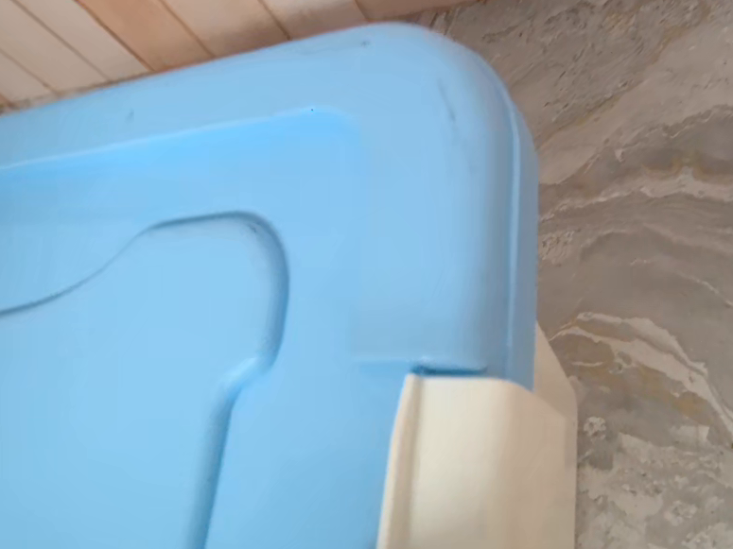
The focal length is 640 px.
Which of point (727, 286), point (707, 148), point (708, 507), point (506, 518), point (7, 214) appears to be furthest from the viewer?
point (707, 148)

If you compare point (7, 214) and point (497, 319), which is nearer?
point (497, 319)

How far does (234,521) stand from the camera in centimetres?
11.6

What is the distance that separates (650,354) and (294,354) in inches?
7.40

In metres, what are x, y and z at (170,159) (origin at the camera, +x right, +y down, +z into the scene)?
(-0.047, -0.027, 0.165)

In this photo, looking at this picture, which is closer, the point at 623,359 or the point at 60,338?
the point at 60,338

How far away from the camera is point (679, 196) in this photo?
270 mm

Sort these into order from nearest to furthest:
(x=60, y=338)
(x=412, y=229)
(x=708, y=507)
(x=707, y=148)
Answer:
1. (x=412, y=229)
2. (x=60, y=338)
3. (x=708, y=507)
4. (x=707, y=148)

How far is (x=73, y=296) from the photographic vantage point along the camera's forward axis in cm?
16.4

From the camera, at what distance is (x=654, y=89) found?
0.968 feet

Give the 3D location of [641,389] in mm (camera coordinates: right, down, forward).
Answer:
(115, 45, 251)

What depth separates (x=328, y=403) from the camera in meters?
0.113

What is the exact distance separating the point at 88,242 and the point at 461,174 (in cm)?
10.4

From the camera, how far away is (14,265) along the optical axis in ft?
0.596

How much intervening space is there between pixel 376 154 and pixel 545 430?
0.190 ft

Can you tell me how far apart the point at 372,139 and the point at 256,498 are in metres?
0.066

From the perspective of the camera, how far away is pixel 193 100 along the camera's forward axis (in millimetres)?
161

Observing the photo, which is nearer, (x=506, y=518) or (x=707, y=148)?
(x=506, y=518)

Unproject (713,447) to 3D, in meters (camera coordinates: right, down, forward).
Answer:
(0.134, 0.063, 0.230)

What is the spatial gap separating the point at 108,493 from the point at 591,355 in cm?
20.0

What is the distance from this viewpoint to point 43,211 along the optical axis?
0.185 metres

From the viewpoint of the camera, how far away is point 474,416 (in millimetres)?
94

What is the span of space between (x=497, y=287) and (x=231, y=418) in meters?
0.057
